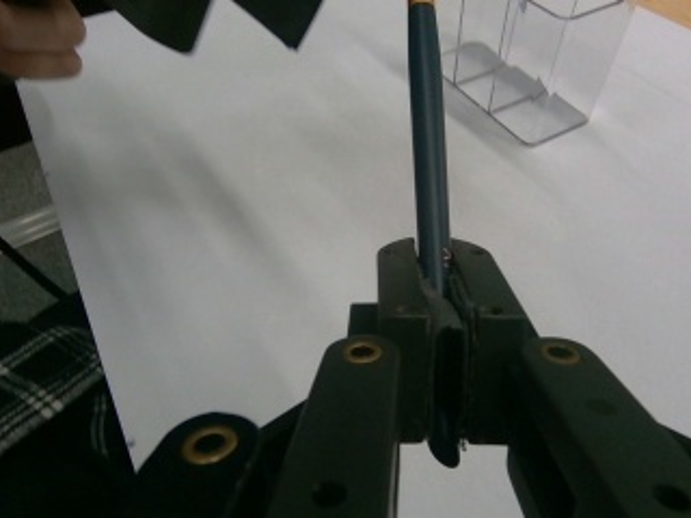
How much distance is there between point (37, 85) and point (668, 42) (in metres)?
0.50

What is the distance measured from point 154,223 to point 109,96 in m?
0.14

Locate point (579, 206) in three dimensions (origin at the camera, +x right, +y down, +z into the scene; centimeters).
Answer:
(13.8, -3.1, 26.6)

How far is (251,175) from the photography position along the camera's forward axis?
0.990 feet

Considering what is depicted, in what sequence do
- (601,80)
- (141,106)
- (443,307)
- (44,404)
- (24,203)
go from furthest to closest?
(24,203), (141,106), (601,80), (44,404), (443,307)

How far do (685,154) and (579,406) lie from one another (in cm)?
30.8

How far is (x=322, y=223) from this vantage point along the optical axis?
10.76 inches

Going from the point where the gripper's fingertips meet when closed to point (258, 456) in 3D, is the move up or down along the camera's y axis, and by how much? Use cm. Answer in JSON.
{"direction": "down", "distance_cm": 1.8}

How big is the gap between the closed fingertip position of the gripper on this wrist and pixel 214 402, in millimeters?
140

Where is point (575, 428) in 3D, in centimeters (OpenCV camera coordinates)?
(2.8, 2.1, 5.5)

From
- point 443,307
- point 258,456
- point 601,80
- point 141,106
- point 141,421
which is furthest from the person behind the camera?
point 141,106

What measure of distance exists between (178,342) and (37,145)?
0.20 meters

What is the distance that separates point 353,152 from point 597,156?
159mm

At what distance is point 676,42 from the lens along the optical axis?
0.36 metres

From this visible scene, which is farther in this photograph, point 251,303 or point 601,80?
point 601,80

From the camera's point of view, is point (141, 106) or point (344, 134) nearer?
point (344, 134)

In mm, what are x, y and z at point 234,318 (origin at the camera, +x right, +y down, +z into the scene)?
(-55, 30, 240)

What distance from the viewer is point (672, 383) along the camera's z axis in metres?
0.20

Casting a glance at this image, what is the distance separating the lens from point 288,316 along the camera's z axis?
0.779 feet

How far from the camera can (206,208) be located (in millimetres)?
287

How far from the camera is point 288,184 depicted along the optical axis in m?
0.29

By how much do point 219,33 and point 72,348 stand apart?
11.10 inches

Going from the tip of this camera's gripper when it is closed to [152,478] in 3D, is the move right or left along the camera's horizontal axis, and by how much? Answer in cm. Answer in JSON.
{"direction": "left", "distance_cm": 4.0}

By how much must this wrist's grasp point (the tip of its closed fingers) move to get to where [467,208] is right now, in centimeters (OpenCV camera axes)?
(5.4, -3.6, 16.1)

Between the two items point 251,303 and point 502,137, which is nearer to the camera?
point 251,303

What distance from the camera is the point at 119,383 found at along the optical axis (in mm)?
224

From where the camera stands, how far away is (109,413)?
0.26 metres
